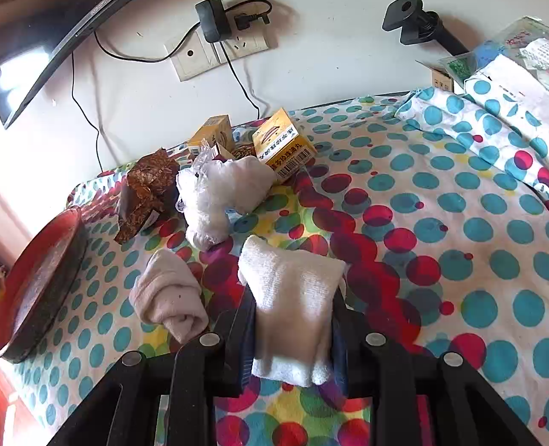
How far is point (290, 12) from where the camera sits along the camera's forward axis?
308 millimetres

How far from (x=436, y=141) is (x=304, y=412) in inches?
10.66

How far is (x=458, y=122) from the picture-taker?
8.50 inches

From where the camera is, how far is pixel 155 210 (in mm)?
282

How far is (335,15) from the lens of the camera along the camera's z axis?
302 mm

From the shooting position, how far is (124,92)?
1.379ft

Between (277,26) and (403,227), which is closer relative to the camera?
(403,227)

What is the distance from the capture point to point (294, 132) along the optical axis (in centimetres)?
23.4

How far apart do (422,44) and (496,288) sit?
39.6cm

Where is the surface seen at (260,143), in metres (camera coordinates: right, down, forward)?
(-0.016, -0.087, 0.276)

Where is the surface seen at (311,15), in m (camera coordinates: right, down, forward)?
(0.051, -0.317, 0.308)

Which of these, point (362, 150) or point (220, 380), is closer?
point (220, 380)

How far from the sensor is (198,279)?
0.204 meters

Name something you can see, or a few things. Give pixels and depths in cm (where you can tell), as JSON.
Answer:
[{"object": "brown snack packet", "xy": [144, 193], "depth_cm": 26.6}, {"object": "socket plate", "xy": [216, 50], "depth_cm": 35.7}, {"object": "rolled beige cloth", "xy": [169, 300], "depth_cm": 15.8}, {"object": "polka-dot cloth", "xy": [442, 232], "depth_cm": 15.5}, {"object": "folded white towel", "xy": [293, 296], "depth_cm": 9.9}, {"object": "curved monitor", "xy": [37, 40]}]

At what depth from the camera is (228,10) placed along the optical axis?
307mm

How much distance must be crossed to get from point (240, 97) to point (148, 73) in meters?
0.190

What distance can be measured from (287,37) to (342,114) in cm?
15.6

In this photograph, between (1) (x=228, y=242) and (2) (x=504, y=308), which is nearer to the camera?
(2) (x=504, y=308)
